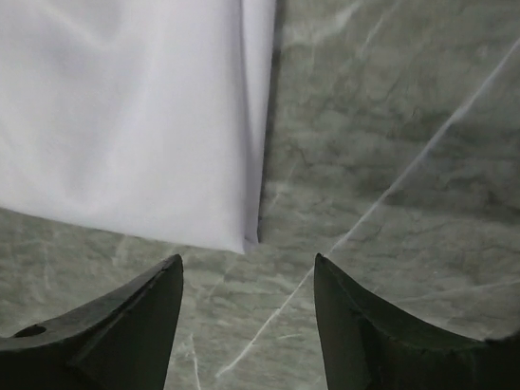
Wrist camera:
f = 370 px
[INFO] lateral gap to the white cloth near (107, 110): Left by 6.4 cm
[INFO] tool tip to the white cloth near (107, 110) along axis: 6.2 cm
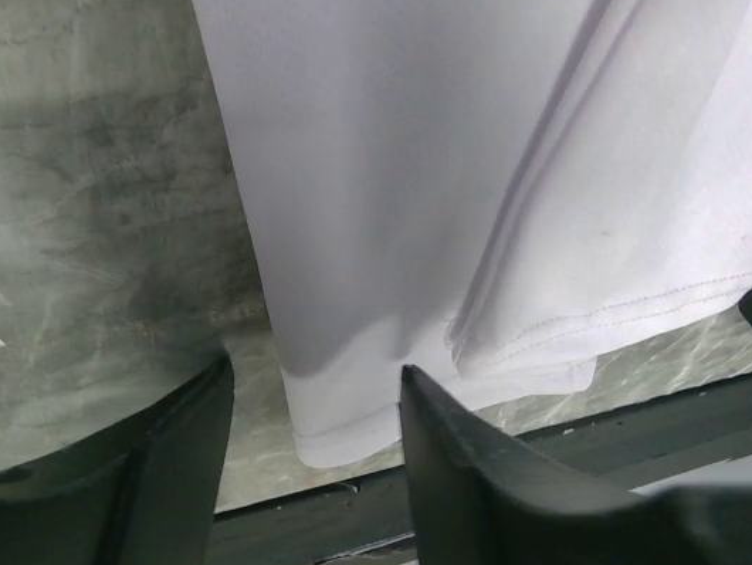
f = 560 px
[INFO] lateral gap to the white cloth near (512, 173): Right by 4.6 cm
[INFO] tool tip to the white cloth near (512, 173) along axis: 2.4 cm
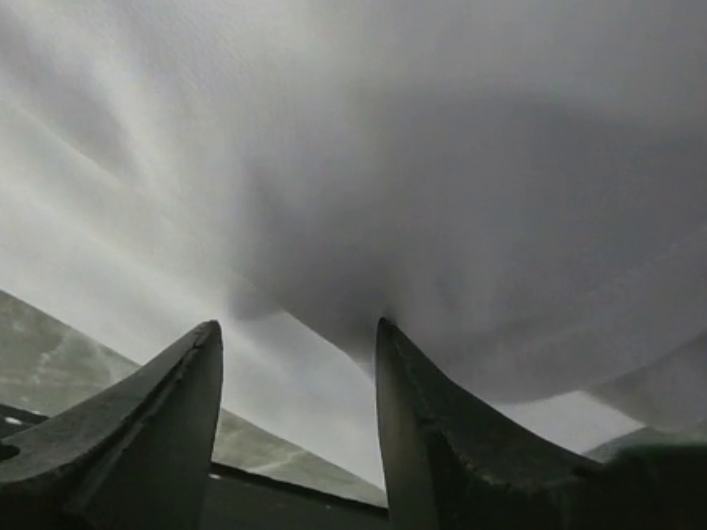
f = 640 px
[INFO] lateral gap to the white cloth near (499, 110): Right by 3.7 cm
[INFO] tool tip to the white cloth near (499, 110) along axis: 1.2 cm
